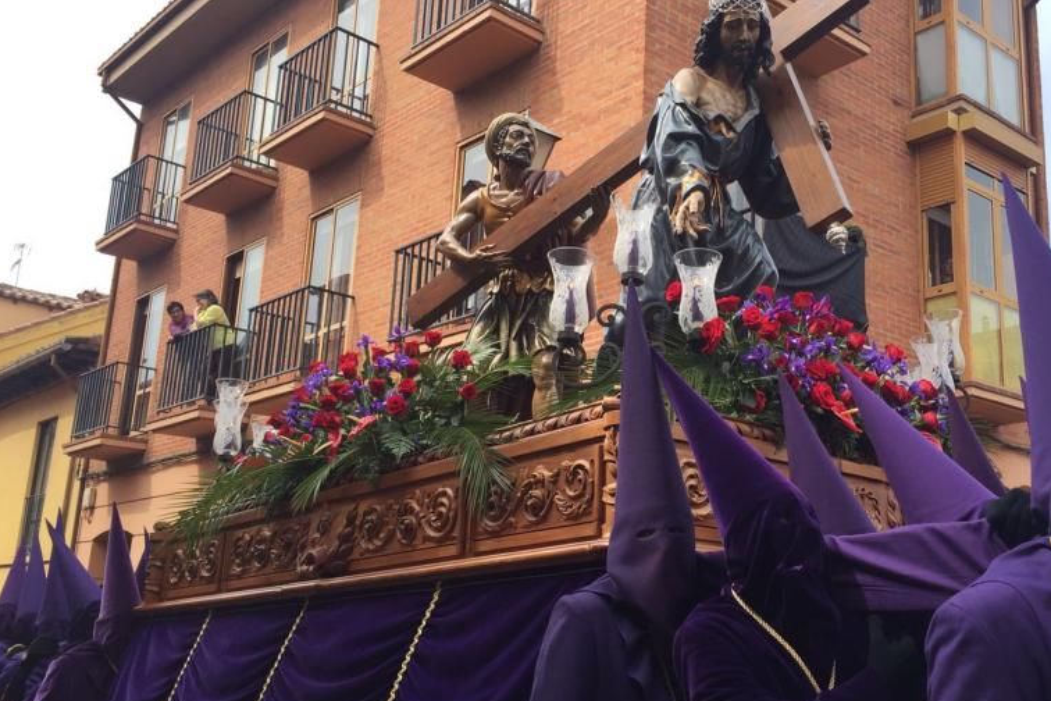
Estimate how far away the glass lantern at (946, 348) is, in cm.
522.7
